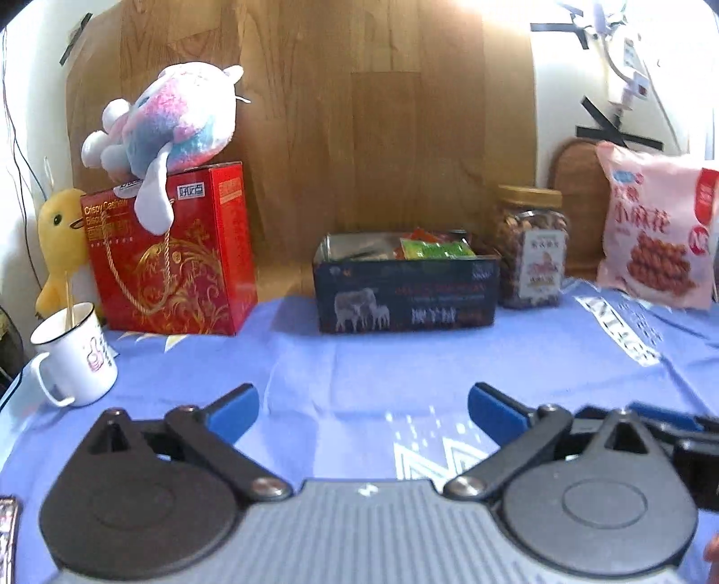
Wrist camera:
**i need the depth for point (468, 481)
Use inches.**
2.4 in.

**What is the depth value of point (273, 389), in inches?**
10.8 in.

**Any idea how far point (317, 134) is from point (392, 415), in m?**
0.337 m.

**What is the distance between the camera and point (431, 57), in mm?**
325 mm.

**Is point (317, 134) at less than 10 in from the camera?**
No.

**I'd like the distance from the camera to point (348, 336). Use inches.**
13.9 in.

